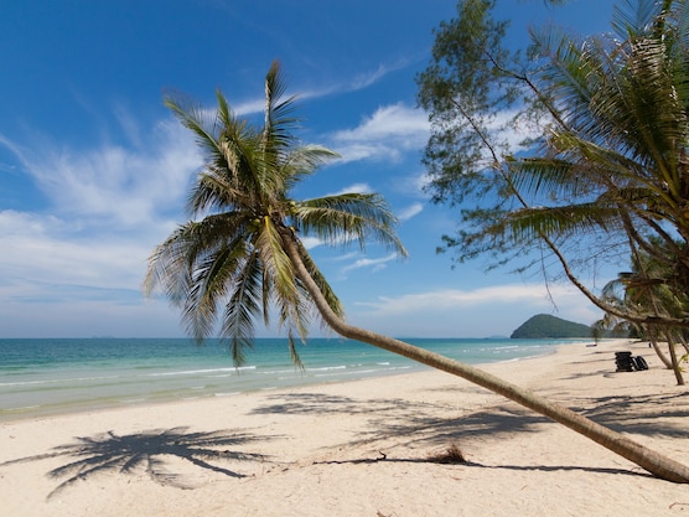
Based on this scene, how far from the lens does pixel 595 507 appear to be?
3.42m

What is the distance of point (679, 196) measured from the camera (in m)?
5.18

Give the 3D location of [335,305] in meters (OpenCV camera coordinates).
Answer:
(-0.19, 0.92, 8.22)

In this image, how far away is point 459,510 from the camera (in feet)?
11.6

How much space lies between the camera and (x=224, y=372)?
90.2 feet

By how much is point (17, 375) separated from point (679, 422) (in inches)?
1259

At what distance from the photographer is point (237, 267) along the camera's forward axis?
753 centimetres

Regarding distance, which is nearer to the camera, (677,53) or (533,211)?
(677,53)

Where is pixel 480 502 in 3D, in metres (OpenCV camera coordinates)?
(1.16, 2.10, 3.66)

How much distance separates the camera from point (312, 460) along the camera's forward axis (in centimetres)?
654

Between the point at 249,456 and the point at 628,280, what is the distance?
7.67 metres

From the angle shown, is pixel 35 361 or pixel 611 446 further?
pixel 35 361

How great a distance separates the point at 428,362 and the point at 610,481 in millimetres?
1932

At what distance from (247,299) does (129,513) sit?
383 centimetres

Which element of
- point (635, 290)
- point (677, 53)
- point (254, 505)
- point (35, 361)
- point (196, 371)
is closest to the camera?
point (254, 505)

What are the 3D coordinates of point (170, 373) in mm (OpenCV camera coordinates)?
(-11135, 7348, 26670)

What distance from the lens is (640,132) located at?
5.01 meters

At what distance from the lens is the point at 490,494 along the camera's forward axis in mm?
3836

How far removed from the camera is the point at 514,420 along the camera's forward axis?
7.90 m

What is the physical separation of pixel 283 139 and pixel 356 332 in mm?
3569

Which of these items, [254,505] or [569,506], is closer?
[569,506]

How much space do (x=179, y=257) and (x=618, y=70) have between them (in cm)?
680

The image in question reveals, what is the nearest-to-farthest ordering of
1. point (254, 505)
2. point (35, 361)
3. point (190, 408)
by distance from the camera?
point (254, 505) → point (190, 408) → point (35, 361)
